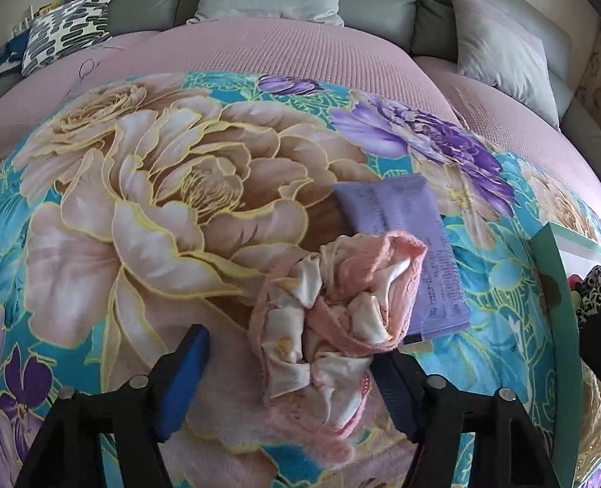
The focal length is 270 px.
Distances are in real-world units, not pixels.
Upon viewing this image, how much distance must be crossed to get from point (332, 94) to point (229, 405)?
0.918 feet

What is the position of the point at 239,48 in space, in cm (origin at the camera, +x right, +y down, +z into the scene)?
(-9.1, -31.4, 33.2)

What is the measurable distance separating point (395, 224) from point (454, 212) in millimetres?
76

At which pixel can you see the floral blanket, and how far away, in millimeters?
(134, 221), 136 millimeters

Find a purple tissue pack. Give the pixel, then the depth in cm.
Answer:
(438,280), 12.4 cm

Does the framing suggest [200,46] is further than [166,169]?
Yes

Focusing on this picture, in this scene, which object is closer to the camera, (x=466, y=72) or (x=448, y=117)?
(x=448, y=117)

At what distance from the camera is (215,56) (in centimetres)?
31.1

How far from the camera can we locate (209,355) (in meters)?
0.107

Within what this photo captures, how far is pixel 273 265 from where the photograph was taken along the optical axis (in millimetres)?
134

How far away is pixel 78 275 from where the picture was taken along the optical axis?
4.49 inches

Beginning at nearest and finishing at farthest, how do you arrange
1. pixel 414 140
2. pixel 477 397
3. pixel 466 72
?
pixel 477 397, pixel 414 140, pixel 466 72

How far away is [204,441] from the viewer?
8.7cm

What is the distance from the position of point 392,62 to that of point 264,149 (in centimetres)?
38.4

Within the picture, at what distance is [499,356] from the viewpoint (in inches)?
4.68

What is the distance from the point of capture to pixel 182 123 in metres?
0.190

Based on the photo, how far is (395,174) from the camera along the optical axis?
18.7 cm

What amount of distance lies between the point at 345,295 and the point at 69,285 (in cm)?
15.1

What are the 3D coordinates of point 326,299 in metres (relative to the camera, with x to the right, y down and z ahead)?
(0.010, 0.021, 0.101)
